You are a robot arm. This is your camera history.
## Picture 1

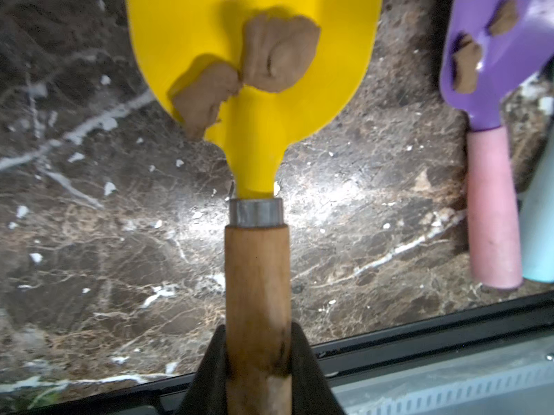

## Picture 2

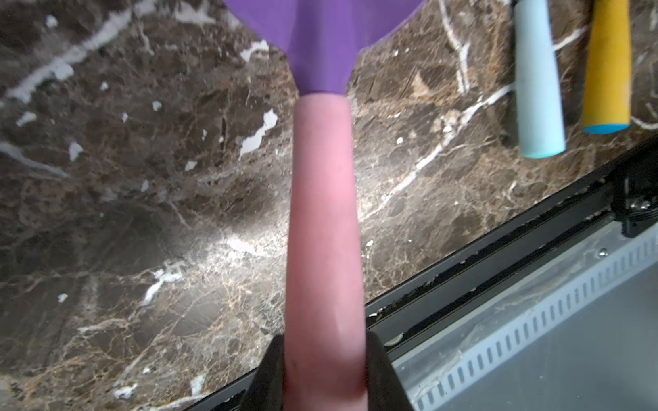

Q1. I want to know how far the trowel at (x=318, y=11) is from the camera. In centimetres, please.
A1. 7.4 cm

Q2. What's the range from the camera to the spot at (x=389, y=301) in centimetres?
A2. 21.9 cm

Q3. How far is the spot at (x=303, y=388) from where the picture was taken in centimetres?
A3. 7.0 cm

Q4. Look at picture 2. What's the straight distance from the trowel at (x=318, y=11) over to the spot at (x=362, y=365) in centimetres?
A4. 9.2 cm

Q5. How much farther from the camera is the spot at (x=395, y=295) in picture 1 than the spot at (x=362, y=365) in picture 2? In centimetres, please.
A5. 13.4 cm

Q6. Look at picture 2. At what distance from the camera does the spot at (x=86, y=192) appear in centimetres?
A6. 13.8 cm

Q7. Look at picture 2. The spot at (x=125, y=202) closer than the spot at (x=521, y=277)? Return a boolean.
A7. true

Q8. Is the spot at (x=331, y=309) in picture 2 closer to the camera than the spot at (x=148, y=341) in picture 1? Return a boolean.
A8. true

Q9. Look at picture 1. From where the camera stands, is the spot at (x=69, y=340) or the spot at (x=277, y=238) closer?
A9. the spot at (x=277, y=238)

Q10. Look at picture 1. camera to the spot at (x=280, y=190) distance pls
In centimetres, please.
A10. 15.3 cm

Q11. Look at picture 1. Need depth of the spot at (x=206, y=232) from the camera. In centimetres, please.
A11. 15.4 cm

